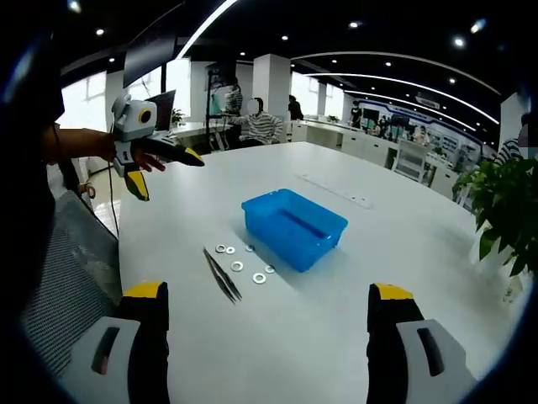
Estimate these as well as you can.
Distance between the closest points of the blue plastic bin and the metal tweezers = 8.4 cm
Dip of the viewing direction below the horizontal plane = 29 degrees
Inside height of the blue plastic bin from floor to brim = 5.1 cm
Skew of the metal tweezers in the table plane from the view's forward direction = 37 degrees
